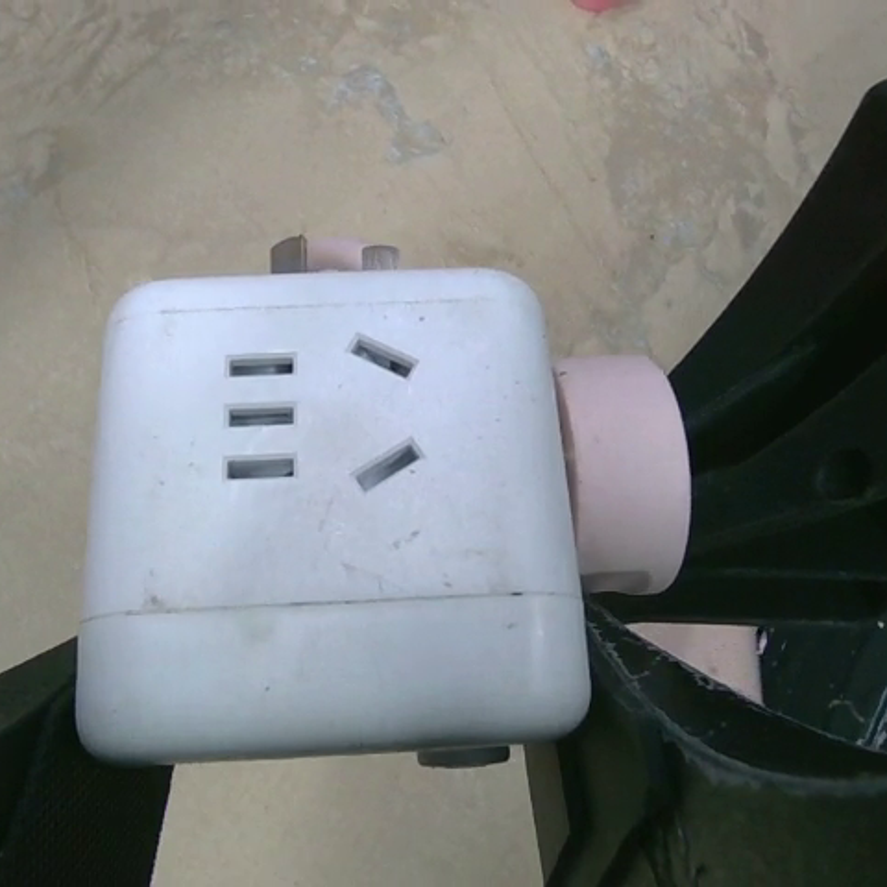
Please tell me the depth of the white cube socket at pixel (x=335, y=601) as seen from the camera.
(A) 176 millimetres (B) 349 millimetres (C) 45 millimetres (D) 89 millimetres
D
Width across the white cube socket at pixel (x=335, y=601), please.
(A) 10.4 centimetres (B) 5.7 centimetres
B
